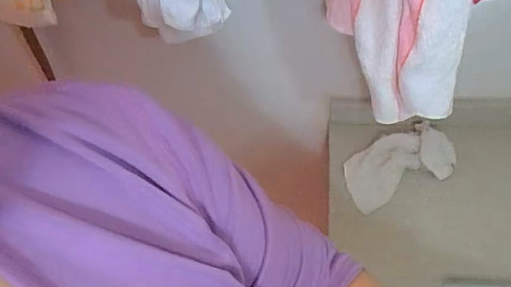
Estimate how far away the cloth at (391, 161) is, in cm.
63.5
